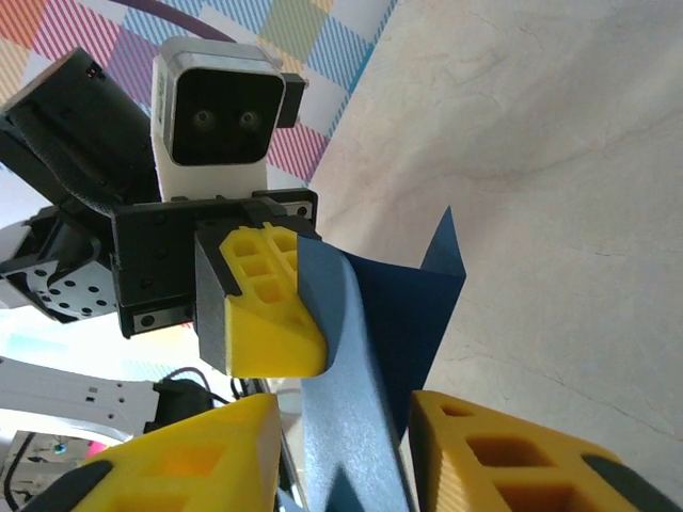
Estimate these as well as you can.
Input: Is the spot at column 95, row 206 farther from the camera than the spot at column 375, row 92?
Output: No
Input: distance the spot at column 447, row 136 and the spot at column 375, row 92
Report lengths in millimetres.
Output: 228 mm
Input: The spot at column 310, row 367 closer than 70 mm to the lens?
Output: No
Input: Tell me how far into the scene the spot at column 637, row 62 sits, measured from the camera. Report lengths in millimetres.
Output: 273 mm
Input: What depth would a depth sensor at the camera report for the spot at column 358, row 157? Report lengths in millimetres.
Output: 581 mm
